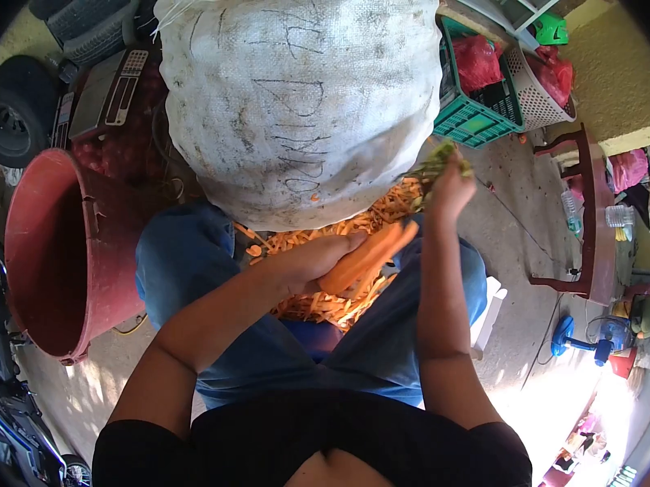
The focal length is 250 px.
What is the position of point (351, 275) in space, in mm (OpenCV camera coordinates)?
(29, 34, 271)

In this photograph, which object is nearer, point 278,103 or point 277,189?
point 278,103

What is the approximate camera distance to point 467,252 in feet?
1.32

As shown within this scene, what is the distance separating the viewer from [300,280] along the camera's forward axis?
10.53 inches

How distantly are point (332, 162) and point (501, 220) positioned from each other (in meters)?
1.01

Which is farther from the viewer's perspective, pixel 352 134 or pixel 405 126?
pixel 405 126

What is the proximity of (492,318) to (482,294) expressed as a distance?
0.79 meters

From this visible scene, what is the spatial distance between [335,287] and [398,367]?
0.667ft

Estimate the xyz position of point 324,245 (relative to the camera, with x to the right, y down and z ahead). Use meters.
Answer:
(0.000, 0.002, 0.257)

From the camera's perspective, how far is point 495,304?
0.93 metres

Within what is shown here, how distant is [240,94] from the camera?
23.7cm

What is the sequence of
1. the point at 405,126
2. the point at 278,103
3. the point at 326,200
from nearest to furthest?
the point at 278,103, the point at 405,126, the point at 326,200

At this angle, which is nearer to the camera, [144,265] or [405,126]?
[144,265]

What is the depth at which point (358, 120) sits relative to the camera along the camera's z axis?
0.30 metres

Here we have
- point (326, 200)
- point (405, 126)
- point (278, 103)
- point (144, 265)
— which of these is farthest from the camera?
point (326, 200)

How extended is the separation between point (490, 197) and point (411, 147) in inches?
31.07

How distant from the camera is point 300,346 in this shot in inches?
16.57

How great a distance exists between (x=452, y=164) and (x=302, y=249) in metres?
0.24

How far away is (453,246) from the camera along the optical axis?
12.20 inches

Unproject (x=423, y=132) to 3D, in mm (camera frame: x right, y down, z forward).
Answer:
(177, -202, 395)

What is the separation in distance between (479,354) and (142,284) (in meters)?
1.23

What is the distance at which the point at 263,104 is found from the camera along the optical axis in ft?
0.81

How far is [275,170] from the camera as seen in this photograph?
1.134 feet
